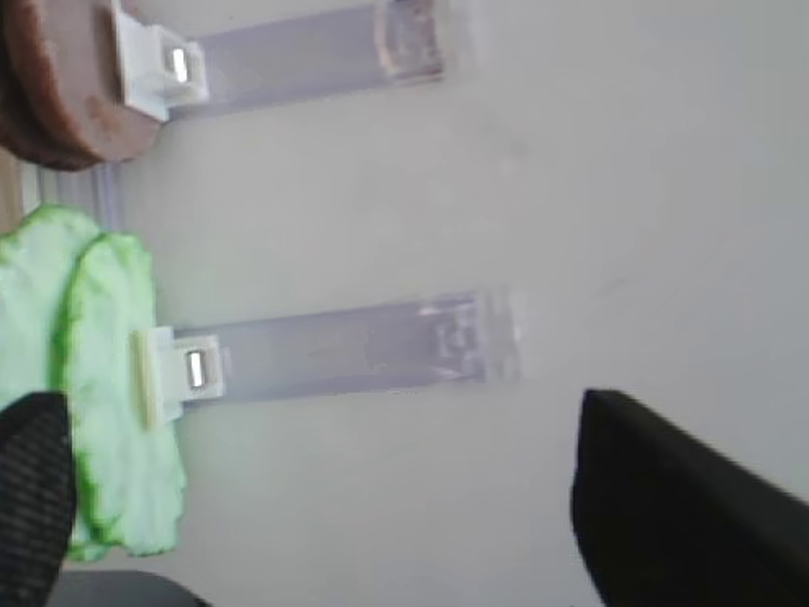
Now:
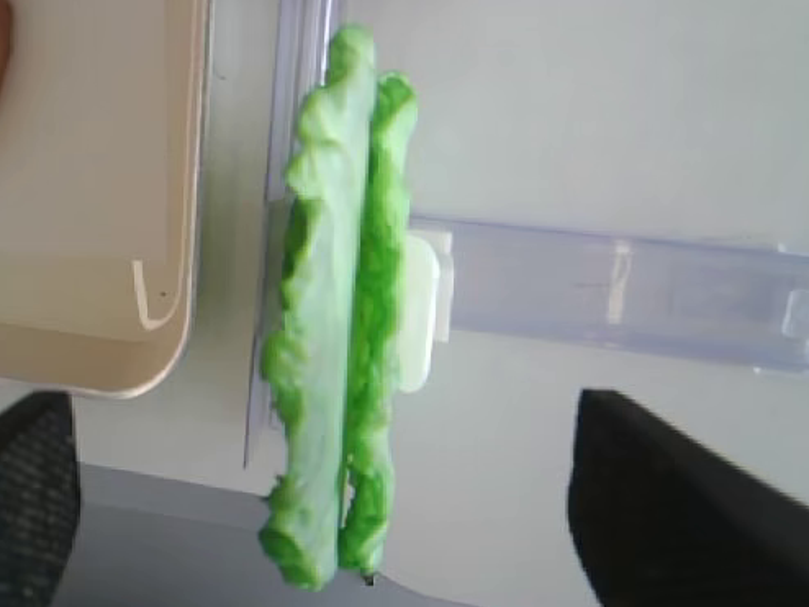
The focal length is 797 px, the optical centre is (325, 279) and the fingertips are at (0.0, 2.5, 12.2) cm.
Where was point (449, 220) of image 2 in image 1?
[218, 326]
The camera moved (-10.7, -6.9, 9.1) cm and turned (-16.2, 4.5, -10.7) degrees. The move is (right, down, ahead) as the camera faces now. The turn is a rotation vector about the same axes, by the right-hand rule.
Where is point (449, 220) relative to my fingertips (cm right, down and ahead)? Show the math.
In image 1: (218, 326)
Lens distortion: small
With the camera's turn undone = (218, 326) rotated by (16.2, -4.5, 10.7) degrees = (164, 70)
Disparity in x = 164 - 449 = -285 px
Pixels from centre = 164 - 325 = -161 px
Depth = (focal length * move right - pixels from centre * move ahead) / disparity = (797 * (-10.7) - (-161) * 9.1) / (-285) = (-8527.9 - (-1465.1)) / (-285) = -7062.8 / (-285) = 24.8 cm
Right of the camera = (x - centre x) * depth / focal length = (449 - 325) * 24.8 / 797 = 3.9 cm
Down from the camera = (y - centre y) * depth / focal length = (220 - 279) * 24.8 / 797 = -1.8 cm
Offset = (right, down, depth) - fingertips = (3.9, -1.8, 24.8) - (0.0, 2.5, 12.2) = (3.9, -4.3, 12.6) cm
Between the fingers? no
